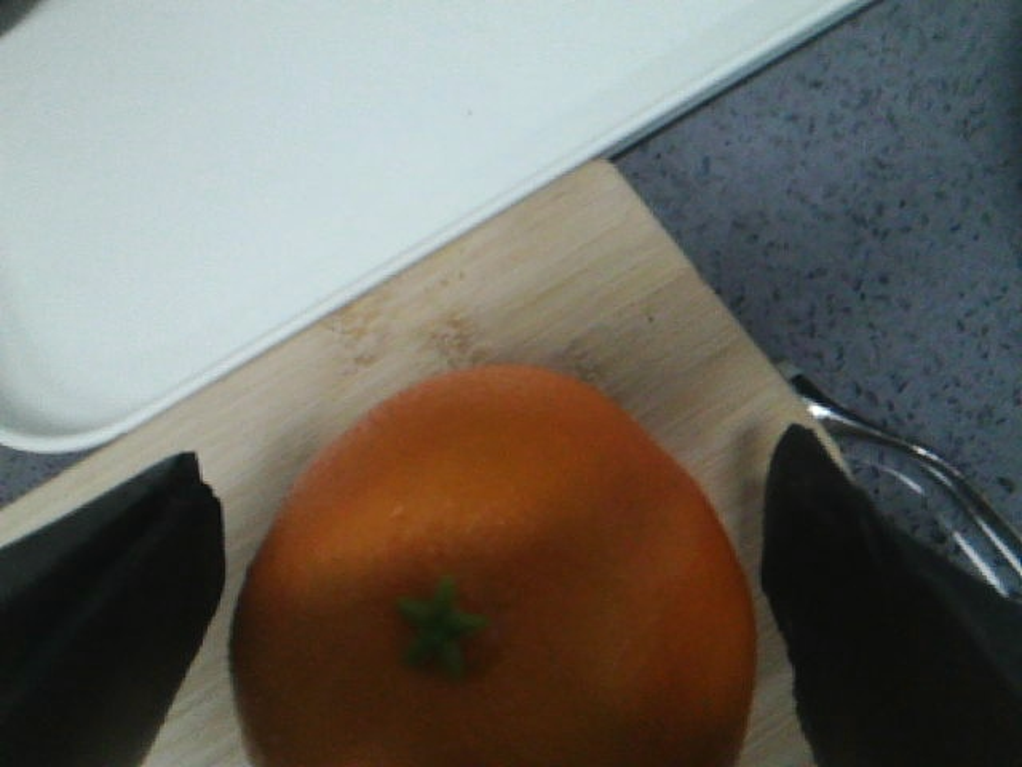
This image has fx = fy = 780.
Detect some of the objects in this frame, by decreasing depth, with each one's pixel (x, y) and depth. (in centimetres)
1. white plastic tray: [187, 186]; 19.6 cm
2. wooden cutting board: [578, 277]; 16.3 cm
3. metal utensil: [890, 465]; 15.7 cm

